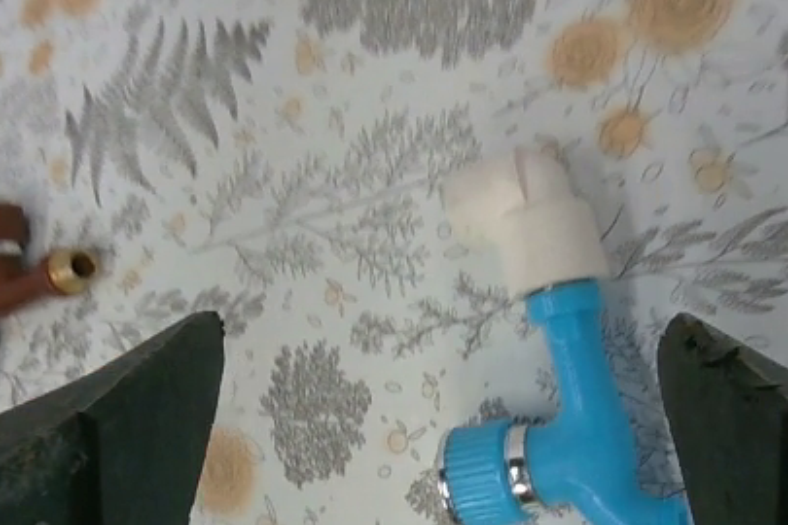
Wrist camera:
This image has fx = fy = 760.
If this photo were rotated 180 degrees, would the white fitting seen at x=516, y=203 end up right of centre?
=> no
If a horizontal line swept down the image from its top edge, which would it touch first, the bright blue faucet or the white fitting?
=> the white fitting
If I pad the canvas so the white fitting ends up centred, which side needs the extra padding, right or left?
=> right
